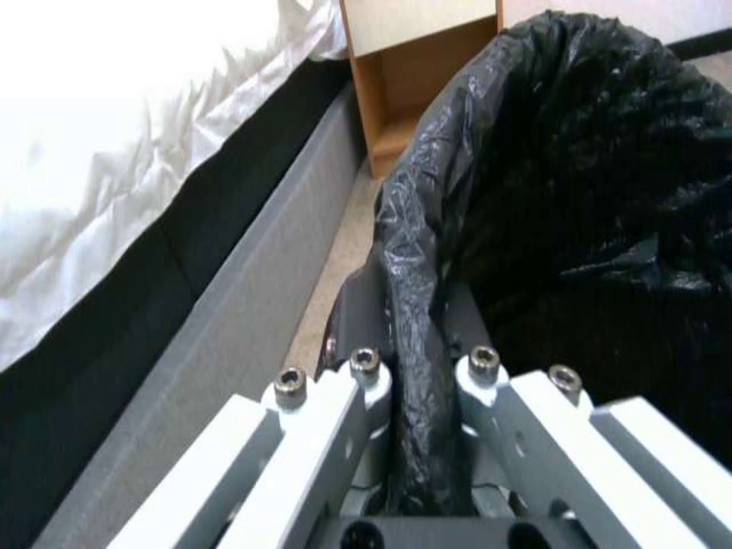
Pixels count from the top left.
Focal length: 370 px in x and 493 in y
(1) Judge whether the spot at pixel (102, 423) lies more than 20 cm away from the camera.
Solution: Yes
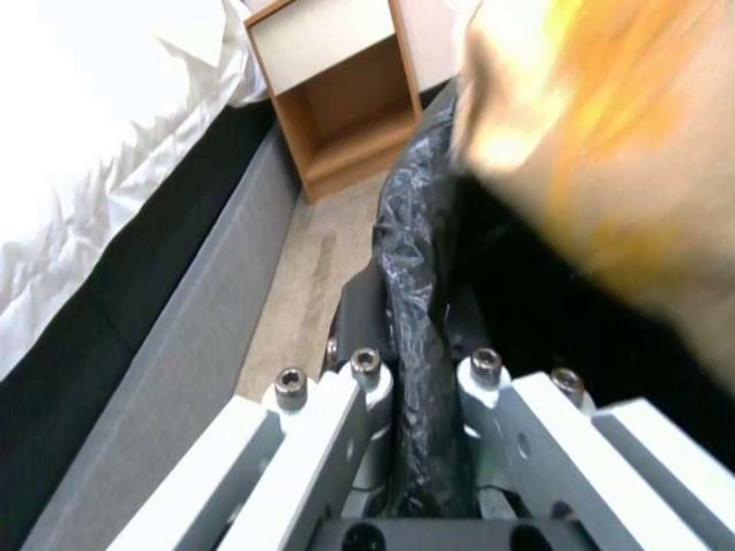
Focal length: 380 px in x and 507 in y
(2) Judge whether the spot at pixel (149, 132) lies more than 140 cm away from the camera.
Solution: No
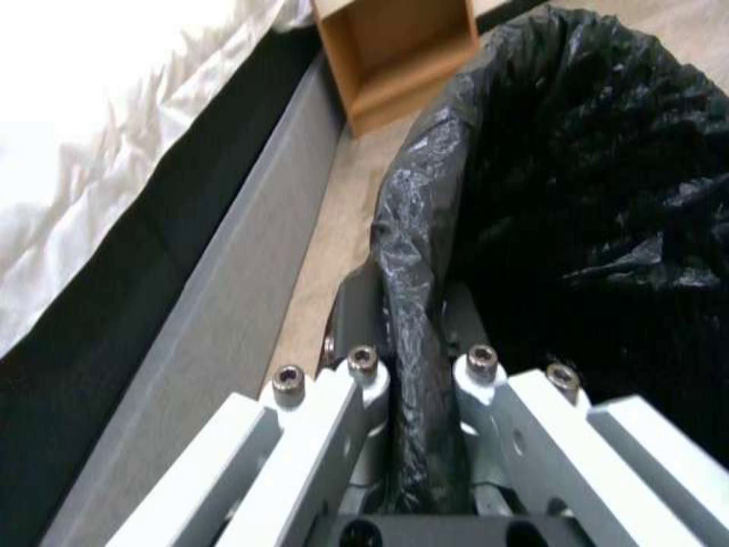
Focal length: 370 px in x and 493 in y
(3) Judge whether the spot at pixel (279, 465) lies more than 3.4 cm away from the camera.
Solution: Yes
